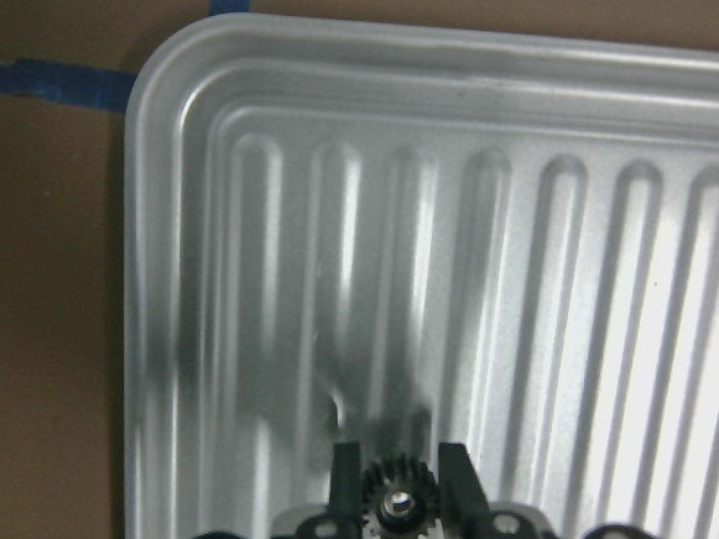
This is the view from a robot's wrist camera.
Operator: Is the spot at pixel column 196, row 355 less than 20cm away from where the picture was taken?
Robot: Yes.
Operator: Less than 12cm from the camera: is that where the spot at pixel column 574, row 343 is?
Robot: No.
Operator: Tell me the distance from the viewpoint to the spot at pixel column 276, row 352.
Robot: Roughly 15.8cm.
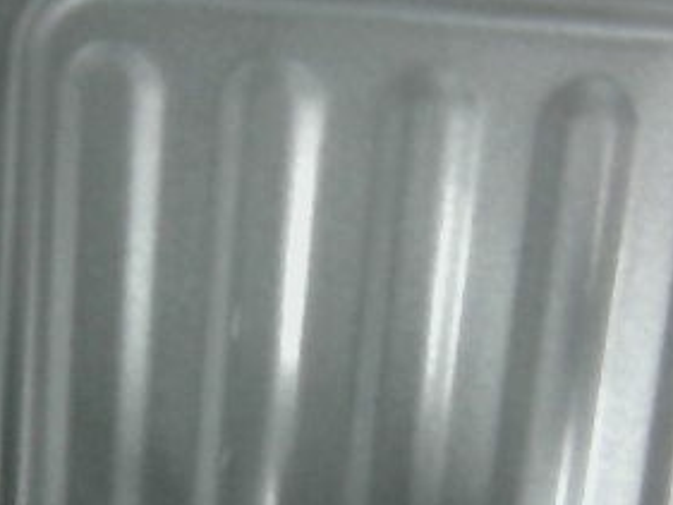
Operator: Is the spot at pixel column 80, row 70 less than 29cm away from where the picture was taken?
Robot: Yes.
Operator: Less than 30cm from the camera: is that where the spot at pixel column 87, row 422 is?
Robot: Yes.
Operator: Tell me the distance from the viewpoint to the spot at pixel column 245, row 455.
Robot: Roughly 14.7cm.
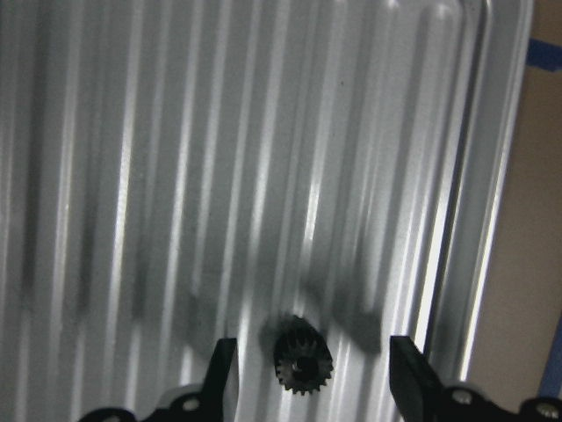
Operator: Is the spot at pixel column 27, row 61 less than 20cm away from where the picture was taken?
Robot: Yes.
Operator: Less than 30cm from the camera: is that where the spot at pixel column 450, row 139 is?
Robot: Yes.
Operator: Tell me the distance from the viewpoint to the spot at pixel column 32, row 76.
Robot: Roughly 14.1cm.
